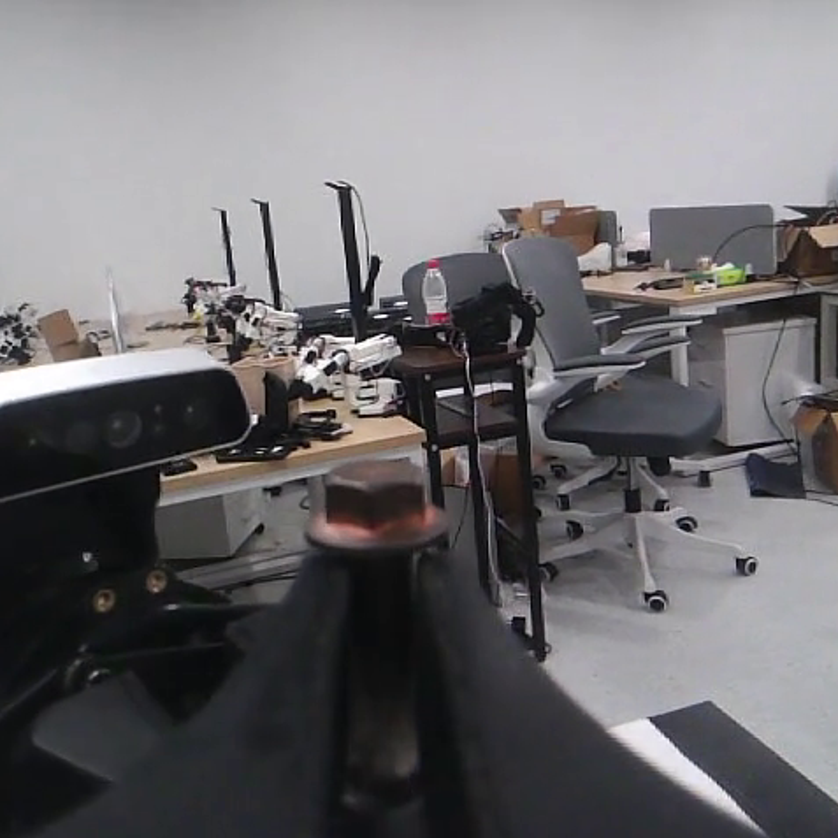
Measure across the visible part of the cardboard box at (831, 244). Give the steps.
True size: about 20.2 cm
Opposite edges: (831, 225), (831, 274)
Size in pixels = 274 - 225 = 49 px
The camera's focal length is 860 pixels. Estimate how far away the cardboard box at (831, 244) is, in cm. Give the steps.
Distance from the camera = focal length * true size / size in pixels = 860 * 20.2 / 49 = 354.5 cm
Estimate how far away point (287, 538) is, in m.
3.326
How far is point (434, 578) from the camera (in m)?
0.108
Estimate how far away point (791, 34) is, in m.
5.035
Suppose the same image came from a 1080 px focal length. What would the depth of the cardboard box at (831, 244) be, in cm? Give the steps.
Distance from the camera = focal length * true size / size in pixels = 1080 * 20.2 / 49 = 445.2 cm
